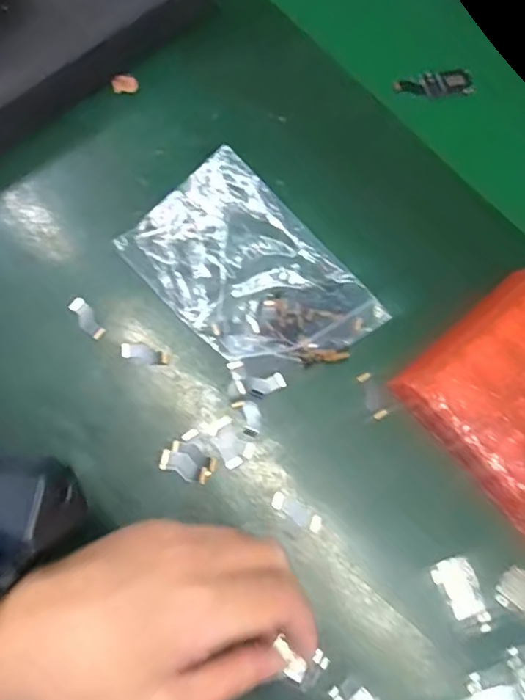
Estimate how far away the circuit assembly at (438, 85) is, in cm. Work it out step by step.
Edge pixels: (392, 88), (472, 80)
True size: about 5.9 cm
Size in the image = sqrt((472 - 392)^2 + (88 - 80)^2) = 80 px
Focal length: about 540 px
Depth = focal length * true size / size in the image = 540 * 5.9 / 80 = 39.8 cm
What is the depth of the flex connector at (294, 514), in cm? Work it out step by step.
Edge pixels: (273, 494), (322, 529)
True size: about 3.3 cm
Size in the image = sqrt((322 - 273)^2 + (529 - 494)^2) = 60 px
Depth = focal length * true size / size in the image = 540 * 3.3 / 60 = 29.7 cm
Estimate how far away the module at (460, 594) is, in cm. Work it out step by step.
Edge pixels: (445, 559), (482, 633)
True size: about 4.4 cm
Size in the image = sqrt((482 - 445)^2 + (633 - 559)^2) = 83 px
Depth = focal length * true size / size in the image = 540 * 4.4 / 83 = 28.6 cm
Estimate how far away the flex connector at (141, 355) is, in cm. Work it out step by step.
Edge pixels: (120, 348), (168, 360)
True size: about 2.9 cm
Size in the image = sqrt((168 - 120)^2 + (360 - 348)^2) = 49 px
Depth = focal length * true size / size in the image = 540 * 2.9 / 49 = 32.0 cm
